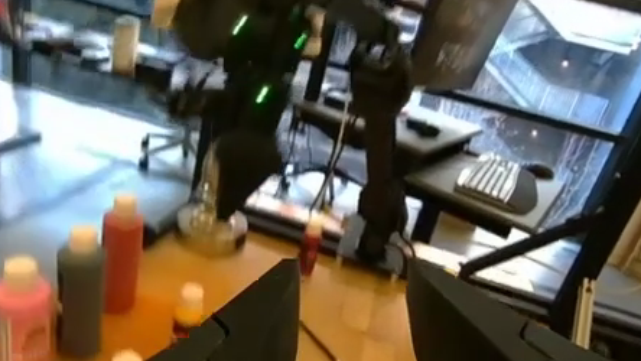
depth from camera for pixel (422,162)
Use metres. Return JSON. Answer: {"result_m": 1.307}
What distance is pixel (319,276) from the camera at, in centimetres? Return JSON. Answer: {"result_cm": 82.7}
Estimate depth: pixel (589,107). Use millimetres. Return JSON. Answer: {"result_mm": 3398}
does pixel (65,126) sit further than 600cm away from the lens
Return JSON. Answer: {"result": false}
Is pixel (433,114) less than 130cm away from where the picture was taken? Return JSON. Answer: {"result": false}
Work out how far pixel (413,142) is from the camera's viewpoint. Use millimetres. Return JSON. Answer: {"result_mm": 1321}
